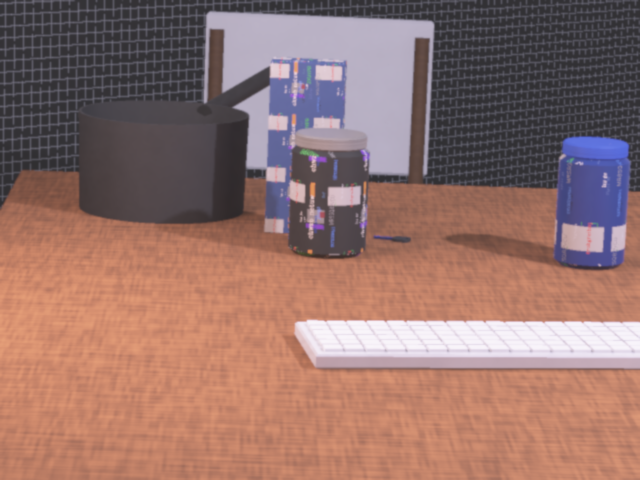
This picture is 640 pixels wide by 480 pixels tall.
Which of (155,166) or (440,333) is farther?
(155,166)

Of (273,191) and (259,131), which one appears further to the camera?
(259,131)

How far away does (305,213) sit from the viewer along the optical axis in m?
2.754

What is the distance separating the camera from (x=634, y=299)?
261.9cm

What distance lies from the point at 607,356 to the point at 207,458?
487 millimetres

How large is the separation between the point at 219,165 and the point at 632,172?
4.996 m

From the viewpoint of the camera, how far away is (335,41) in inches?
186.05

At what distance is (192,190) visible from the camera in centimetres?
292.3

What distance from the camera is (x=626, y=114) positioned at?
25.422 ft

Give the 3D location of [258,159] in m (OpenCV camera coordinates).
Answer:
(-0.115, -0.150, 4.770)

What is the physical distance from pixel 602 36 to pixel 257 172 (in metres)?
1.410

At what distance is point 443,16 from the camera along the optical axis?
7.116 m

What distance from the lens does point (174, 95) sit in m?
6.474

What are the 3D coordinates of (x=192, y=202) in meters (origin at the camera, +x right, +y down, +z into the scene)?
(-0.146, -0.043, 2.926)

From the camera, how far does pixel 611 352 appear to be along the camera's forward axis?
231.9 cm

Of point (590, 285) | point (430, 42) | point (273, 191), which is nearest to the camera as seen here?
point (590, 285)

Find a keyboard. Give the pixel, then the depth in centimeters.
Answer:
(471, 345), 231.1 centimeters

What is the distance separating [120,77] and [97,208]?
3419mm
